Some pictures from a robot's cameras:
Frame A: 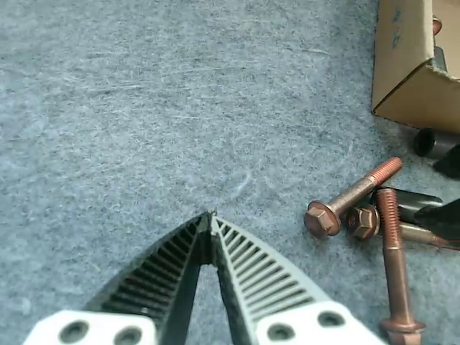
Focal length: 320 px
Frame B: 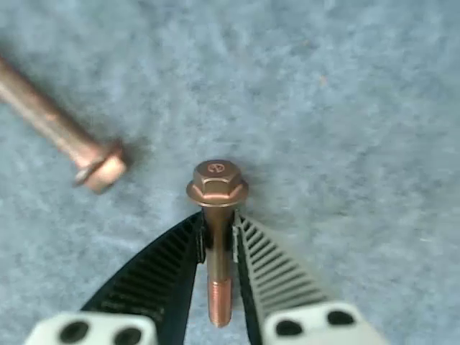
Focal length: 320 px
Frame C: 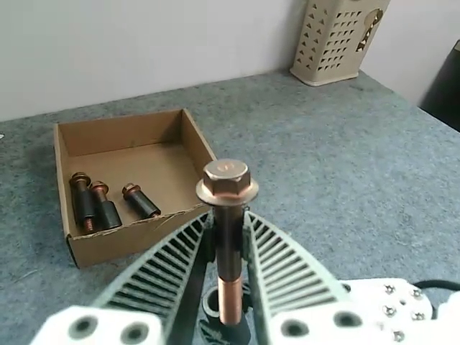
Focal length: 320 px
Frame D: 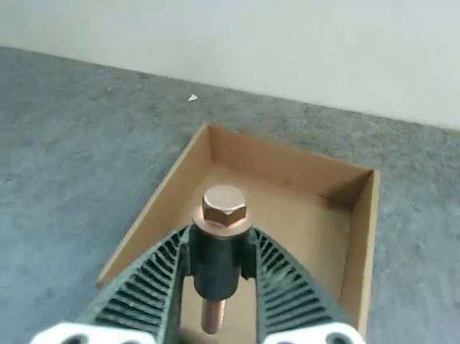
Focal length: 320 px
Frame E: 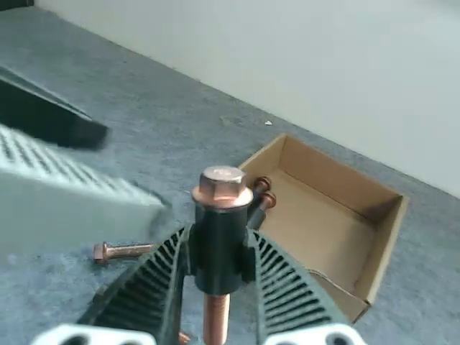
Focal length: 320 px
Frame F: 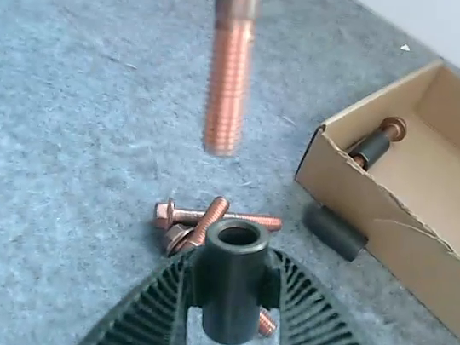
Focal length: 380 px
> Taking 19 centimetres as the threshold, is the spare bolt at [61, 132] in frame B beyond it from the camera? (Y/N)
N.
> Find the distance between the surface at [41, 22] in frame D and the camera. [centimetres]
42.0 centimetres.
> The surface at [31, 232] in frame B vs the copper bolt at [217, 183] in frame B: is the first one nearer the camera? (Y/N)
N.
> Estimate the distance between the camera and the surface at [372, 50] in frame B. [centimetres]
10.2 centimetres.
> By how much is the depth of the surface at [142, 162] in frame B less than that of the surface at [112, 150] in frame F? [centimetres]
13.5 centimetres.
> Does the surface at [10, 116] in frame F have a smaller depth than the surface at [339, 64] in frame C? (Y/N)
Y.
